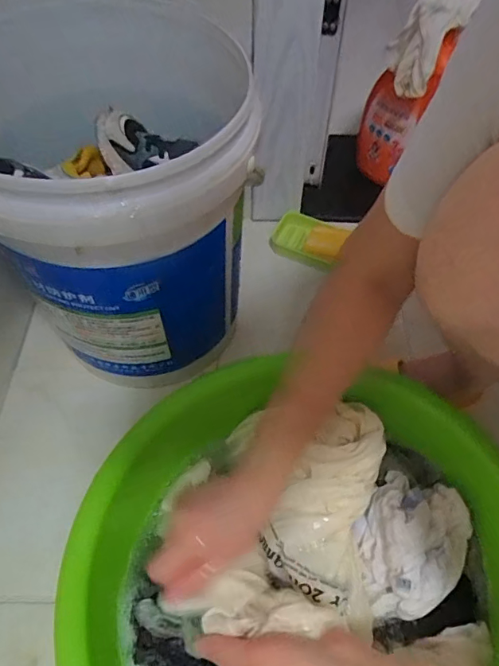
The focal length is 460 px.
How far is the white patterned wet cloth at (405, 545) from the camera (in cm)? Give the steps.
Endpoints: (399, 470), (399, 620)
Physical size: about 15.6 cm
Size in pixels = 620 - 470 = 150 px
Depth = focal length * physical size / size in pixels = 460 * 15.6 / 150 = 47.8 cm
